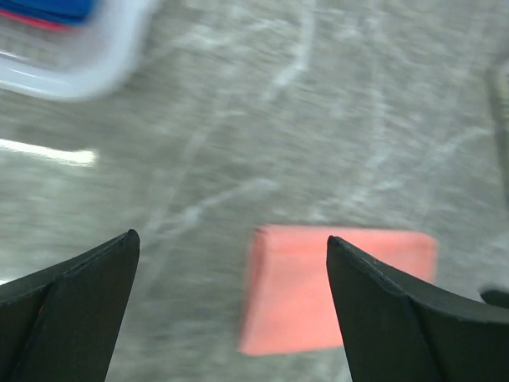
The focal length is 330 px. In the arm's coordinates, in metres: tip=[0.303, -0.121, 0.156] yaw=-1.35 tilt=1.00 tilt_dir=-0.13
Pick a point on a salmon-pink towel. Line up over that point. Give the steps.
Salmon-pink towel: pixel (289, 315)
Where the gripper would land: (159, 227)
Error right in the image ≈ 0.132 m
Error up in the image ≈ -0.092 m
Image right, in the arm's axes = (cos(yaw), sin(yaw)) = (cos(-1.35), sin(-1.35)) = (0.219, -0.976)
Image up, in the arm's axes = (-sin(yaw), cos(yaw)) = (0.976, 0.219)
Move = error right × image right + error up × image up = 0.132 × (0.219, -0.976) + (-0.092) × (0.976, 0.219) = (-0.061, -0.149) m
Target = tip + move = (0.303, -0.121) + (-0.061, -0.149) = (0.242, -0.270) m
Distance to move = √((-0.061)² + (-0.149)²) = 0.161 m
Lined up before moving (within 0.02 m)? 0.161 ≥ 0.02, so no
